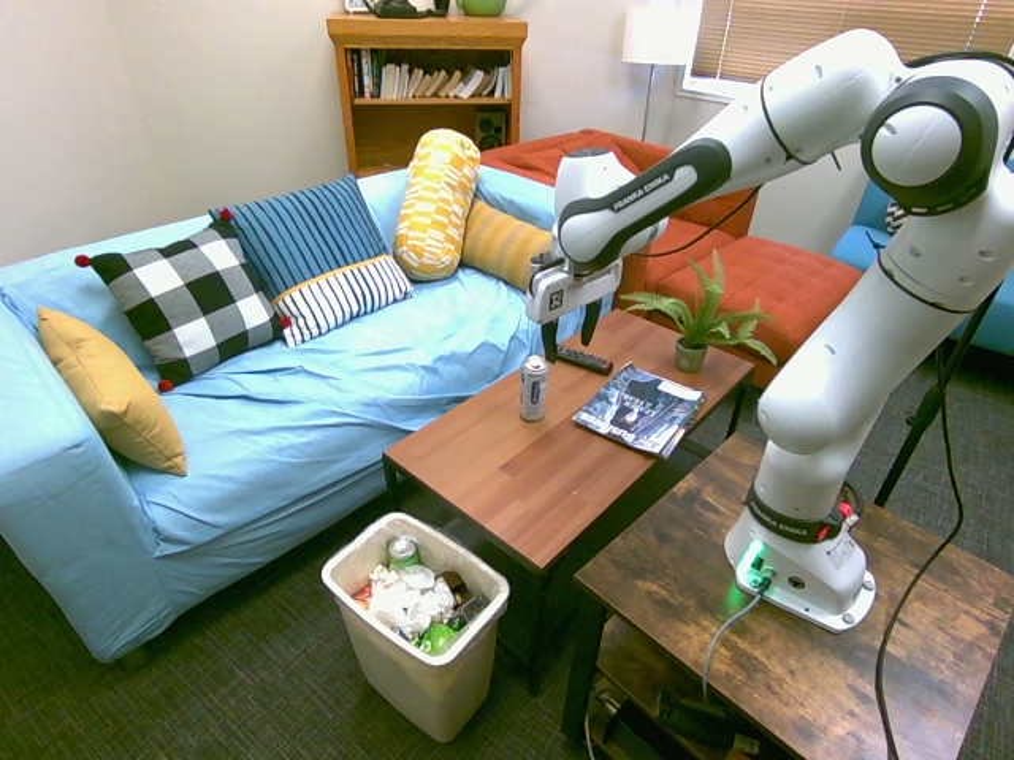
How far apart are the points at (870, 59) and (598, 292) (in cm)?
52.3
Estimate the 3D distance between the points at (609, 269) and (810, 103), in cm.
45.2
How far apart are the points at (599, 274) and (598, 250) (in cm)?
22.8
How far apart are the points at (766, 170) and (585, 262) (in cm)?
24.3
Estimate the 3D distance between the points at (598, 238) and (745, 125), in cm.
21.3
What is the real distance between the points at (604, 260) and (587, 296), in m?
0.22
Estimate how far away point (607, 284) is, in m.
1.07
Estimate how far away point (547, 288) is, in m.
0.97
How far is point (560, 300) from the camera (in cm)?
100.2
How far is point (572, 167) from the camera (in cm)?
89.9
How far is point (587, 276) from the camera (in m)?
1.00
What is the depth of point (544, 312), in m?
0.99
